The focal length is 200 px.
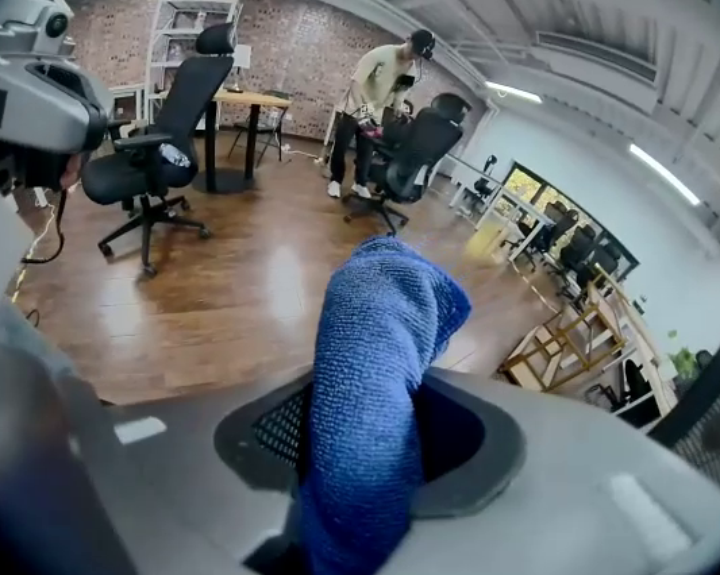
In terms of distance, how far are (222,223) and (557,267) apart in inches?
193.17

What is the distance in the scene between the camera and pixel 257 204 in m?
1.417

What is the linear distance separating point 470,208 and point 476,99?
2953 millimetres

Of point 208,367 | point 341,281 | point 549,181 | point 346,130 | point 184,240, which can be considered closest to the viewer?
point 341,281

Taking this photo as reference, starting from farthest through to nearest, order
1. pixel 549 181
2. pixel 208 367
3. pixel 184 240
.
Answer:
pixel 549 181 → pixel 184 240 → pixel 208 367

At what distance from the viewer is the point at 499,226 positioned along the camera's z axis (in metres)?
3.572

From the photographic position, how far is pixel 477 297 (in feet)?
5.112

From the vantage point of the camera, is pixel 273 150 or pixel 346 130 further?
pixel 273 150

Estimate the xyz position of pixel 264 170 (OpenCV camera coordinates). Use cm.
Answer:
(-101.5, -119.3, 181.0)

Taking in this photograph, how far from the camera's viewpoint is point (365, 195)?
203.8 centimetres

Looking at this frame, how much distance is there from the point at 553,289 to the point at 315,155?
414.4cm

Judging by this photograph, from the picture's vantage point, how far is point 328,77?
2.325m

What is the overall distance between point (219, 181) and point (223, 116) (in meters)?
2.170

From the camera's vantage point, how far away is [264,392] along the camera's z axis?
2.66 inches

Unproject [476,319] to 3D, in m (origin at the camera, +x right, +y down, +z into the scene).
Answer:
(0.845, 0.247, 1.367)

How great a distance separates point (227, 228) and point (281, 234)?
356 millimetres

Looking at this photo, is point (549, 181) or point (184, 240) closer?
point (184, 240)

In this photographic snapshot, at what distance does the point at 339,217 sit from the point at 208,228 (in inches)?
39.17

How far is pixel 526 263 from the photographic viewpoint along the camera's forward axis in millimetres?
2637

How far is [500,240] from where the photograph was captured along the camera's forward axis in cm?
289.5

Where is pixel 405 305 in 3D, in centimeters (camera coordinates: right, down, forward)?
(1.7, 0.7, 7.7)

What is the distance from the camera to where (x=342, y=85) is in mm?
2498

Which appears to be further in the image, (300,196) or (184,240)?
(300,196)
